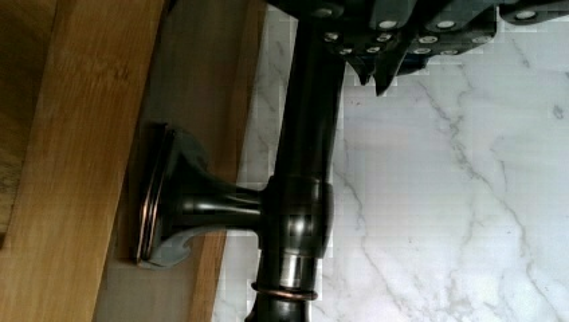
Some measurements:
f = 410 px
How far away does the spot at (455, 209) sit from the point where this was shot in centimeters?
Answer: 21.5 centimetres
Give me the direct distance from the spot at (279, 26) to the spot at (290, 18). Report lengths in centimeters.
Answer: 0.8 centimetres
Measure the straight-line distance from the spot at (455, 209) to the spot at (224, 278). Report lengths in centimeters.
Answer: 12.5 centimetres
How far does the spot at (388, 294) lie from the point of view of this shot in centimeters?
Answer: 21.0 centimetres
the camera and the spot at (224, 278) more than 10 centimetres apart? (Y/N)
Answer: Y
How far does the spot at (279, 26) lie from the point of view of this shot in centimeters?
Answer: 24.0 centimetres
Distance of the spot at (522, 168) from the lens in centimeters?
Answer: 21.7 centimetres
